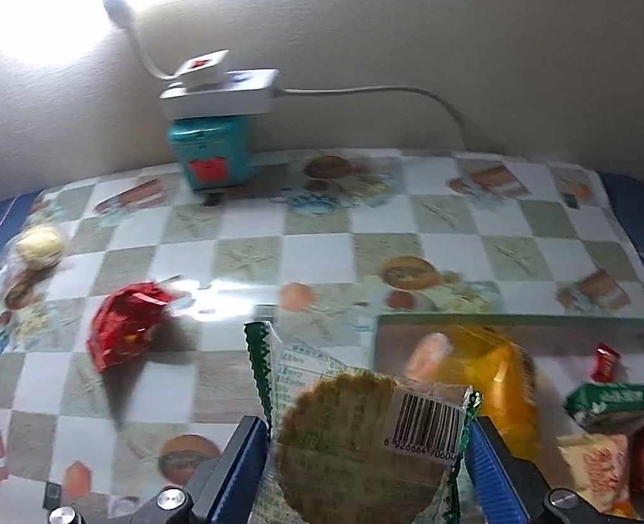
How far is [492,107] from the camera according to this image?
1.387 ft

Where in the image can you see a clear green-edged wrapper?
[359, 453]

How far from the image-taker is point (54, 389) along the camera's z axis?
27.3 centimetres

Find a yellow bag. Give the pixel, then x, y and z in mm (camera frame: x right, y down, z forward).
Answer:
[504, 384], at (120, 78, 227)

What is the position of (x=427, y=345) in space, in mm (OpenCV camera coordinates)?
(75, 58, 263)

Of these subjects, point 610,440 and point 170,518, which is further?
point 610,440

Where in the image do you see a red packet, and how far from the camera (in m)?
(125,327), 0.280 m

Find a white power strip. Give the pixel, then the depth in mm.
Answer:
(222,95), 347 mm

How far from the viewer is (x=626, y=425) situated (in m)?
0.225

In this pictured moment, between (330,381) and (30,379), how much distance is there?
1.114ft

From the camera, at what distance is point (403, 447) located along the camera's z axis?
0.311 ft

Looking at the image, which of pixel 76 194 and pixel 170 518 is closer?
pixel 170 518

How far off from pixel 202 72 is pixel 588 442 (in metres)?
0.453

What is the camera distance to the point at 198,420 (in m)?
0.259

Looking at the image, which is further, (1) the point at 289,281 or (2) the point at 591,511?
(1) the point at 289,281

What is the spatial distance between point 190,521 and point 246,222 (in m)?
0.343

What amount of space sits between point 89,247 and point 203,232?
0.142 m

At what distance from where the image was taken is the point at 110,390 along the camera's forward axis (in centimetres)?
27.4

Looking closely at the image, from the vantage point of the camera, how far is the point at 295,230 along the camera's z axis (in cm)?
38.0

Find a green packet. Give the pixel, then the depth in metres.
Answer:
(611, 399), 0.210 metres

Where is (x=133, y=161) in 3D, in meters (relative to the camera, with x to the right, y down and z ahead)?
(-0.251, -0.141, 0.464)

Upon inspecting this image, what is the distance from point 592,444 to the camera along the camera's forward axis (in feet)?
0.663

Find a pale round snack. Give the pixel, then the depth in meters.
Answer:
(40,245), 0.348 meters
